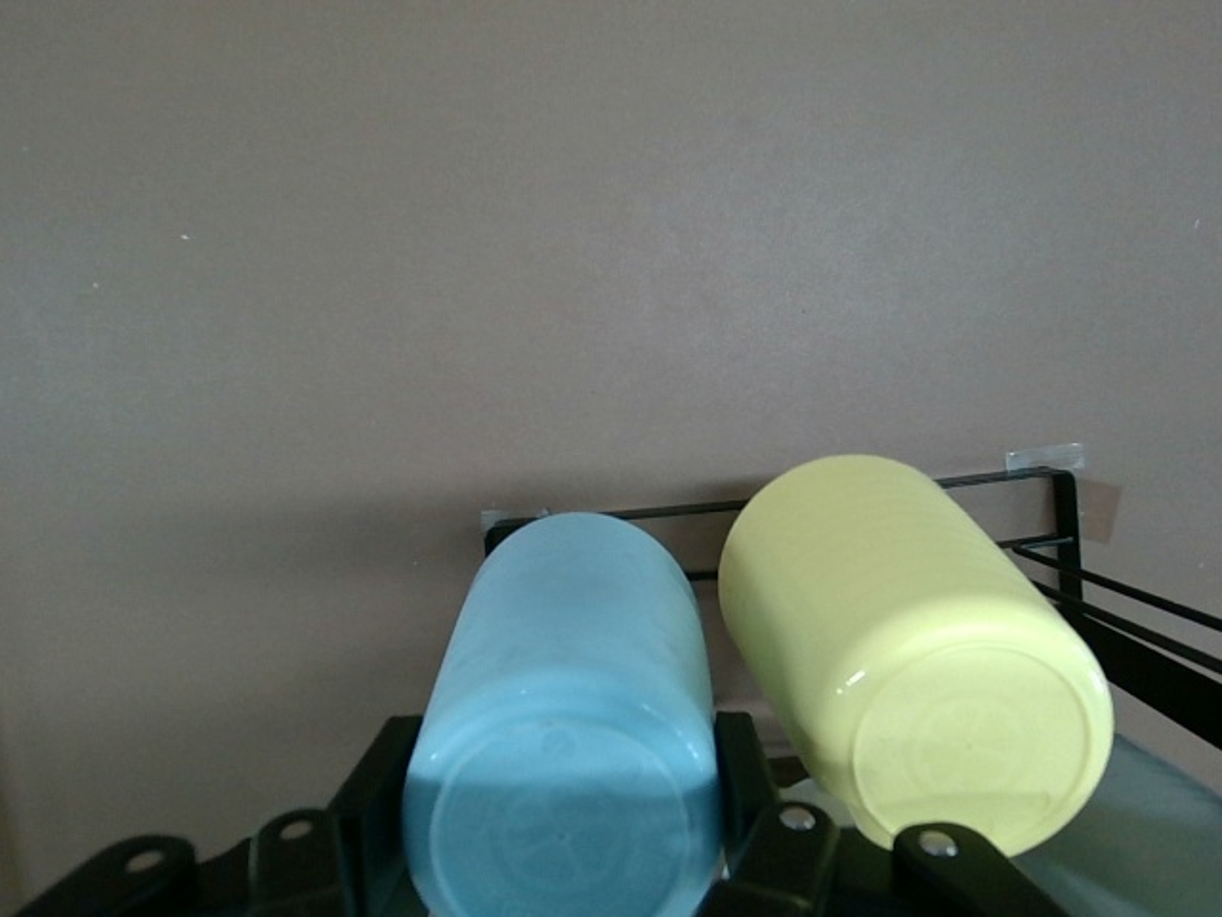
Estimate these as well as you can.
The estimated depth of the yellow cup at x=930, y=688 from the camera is 13.5 cm.
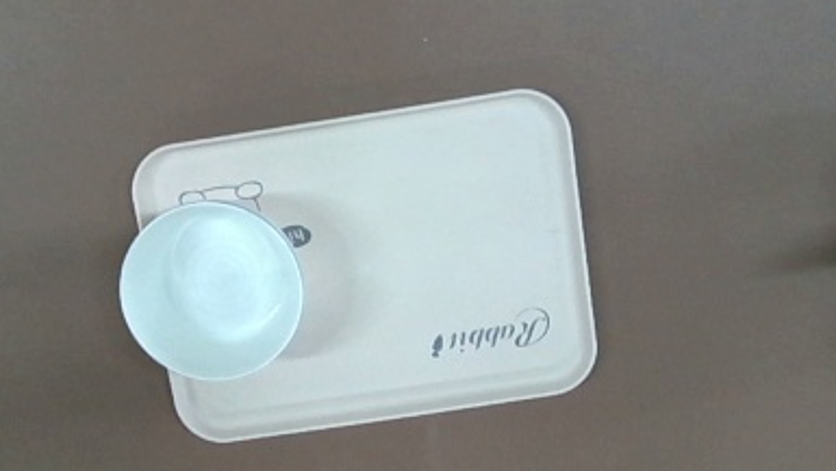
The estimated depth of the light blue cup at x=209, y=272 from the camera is 58.5 cm.
